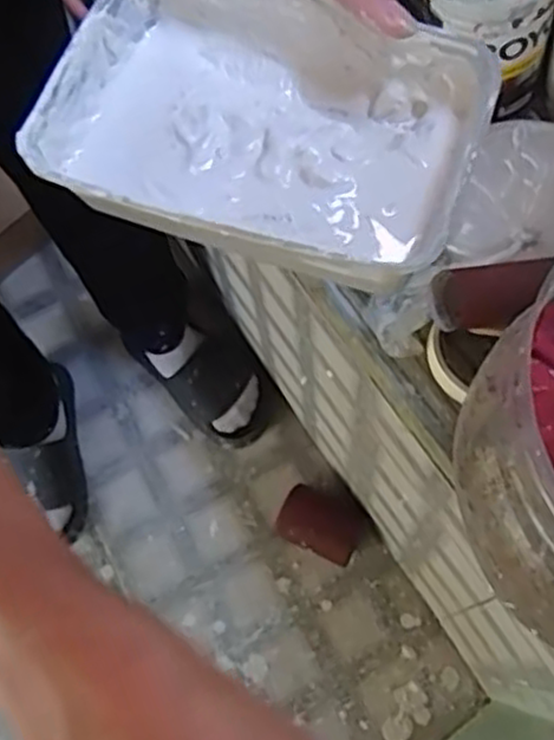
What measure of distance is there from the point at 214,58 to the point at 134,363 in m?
0.892

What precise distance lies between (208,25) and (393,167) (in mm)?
108

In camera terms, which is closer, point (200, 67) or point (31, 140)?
point (31, 140)

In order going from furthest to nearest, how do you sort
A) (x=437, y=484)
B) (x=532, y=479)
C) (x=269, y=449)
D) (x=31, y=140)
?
(x=269, y=449) > (x=437, y=484) > (x=532, y=479) > (x=31, y=140)

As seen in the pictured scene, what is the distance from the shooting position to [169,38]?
0.346 m

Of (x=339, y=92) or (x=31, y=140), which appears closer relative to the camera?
(x=31, y=140)

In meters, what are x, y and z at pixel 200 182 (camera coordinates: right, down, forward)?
(-0.032, -0.077, 0.320)

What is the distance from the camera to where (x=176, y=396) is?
115.0 cm

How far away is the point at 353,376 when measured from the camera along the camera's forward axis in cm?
68.1

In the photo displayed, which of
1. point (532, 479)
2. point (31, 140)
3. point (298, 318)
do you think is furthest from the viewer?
point (298, 318)

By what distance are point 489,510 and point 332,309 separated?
25.0 centimetres

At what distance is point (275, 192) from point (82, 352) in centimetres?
94.7

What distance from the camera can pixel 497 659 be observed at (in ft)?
2.717

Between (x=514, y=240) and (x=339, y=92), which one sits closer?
(x=339, y=92)

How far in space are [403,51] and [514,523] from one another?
0.247 m

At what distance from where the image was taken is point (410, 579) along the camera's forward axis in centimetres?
105.7

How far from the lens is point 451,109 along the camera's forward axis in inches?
12.84

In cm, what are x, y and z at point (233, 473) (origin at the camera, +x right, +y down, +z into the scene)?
(-6.2, 14.8, 114.3)

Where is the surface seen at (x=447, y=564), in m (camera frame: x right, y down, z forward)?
(0.173, 0.196, 0.801)

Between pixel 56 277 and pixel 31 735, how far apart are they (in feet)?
3.549

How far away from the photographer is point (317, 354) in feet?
2.520

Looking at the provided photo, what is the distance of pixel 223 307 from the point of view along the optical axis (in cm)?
114.9

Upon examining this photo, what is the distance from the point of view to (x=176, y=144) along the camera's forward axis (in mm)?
326
